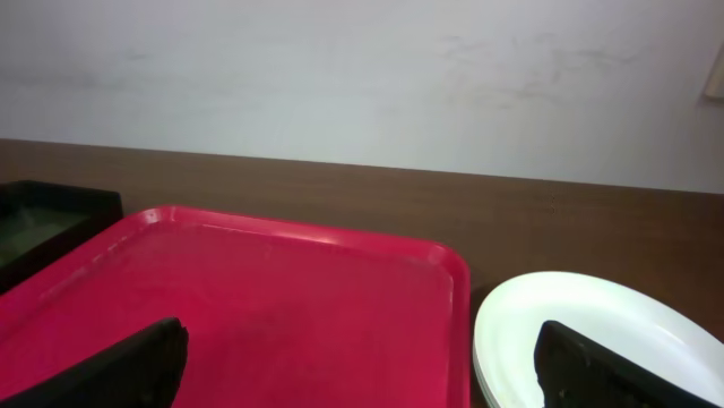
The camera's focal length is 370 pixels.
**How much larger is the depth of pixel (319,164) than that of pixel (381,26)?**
11.0 centimeters

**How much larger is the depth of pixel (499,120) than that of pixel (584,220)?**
8.3 centimeters

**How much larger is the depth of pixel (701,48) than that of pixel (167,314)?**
14.2 centimeters

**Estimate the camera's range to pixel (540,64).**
51.7 centimeters

